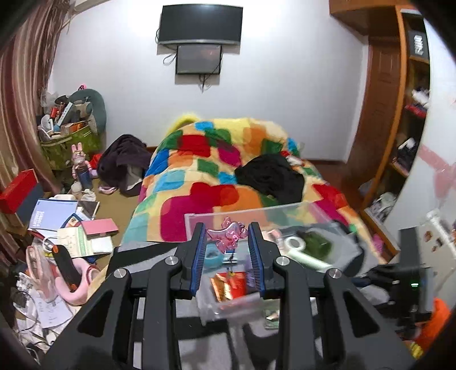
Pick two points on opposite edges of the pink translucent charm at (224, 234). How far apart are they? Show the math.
Actual size ≈ 2.4 cm
Edge pixels: (215, 244), (239, 222)
Size in the image = √((239 − 215)² + (244 − 222)²) = 33 px
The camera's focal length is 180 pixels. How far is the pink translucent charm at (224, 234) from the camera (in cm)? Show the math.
Depth = focal length × actual size / size in the image = 180 × 2.4 / 33 = 13.1 cm
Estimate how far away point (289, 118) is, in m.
1.780
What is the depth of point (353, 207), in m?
1.431
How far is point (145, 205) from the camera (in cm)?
53.3
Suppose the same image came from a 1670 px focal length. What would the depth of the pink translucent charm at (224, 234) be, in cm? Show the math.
Depth = focal length × actual size / size in the image = 1670 × 2.4 / 33 = 121.5 cm
